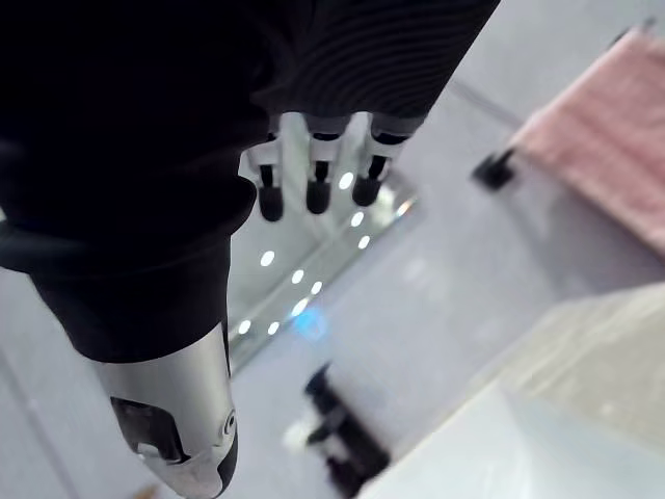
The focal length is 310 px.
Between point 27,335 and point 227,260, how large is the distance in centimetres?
116.6

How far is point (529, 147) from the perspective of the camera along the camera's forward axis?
0.531m

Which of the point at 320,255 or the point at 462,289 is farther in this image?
the point at 320,255

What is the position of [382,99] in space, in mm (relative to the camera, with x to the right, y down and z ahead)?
(14, -39, 76)

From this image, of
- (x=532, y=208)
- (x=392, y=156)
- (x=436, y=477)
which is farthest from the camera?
(x=532, y=208)

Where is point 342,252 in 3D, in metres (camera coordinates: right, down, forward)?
(0.036, -0.018, 0.662)

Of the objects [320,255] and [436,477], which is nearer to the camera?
[436,477]

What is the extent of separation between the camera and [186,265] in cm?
6.1

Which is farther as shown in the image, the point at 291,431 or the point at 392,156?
the point at 291,431

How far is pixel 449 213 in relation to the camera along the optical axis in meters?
0.615

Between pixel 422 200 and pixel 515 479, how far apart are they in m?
0.472

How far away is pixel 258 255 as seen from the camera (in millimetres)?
728

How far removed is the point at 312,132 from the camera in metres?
0.102

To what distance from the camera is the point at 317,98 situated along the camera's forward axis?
7.3 centimetres

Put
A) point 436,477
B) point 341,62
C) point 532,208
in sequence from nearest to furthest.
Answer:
point 341,62 < point 436,477 < point 532,208

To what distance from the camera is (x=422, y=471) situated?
456 millimetres

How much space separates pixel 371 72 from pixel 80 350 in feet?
0.289

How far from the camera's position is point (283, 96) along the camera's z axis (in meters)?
0.067

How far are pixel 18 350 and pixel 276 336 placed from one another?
2.625ft

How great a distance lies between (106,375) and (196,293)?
1.22 inches

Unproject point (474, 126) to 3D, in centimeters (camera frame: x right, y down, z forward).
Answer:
(30.2, -27.2, 63.2)

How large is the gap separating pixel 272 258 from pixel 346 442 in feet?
1.318

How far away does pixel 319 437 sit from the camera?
0.620 m
